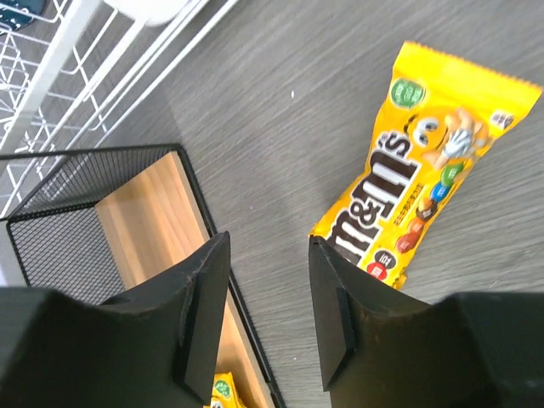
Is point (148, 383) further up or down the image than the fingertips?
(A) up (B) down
B
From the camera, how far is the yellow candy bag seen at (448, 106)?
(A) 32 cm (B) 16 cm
B
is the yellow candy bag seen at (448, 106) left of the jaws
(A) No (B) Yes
A
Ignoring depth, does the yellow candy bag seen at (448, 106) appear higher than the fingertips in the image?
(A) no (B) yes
B
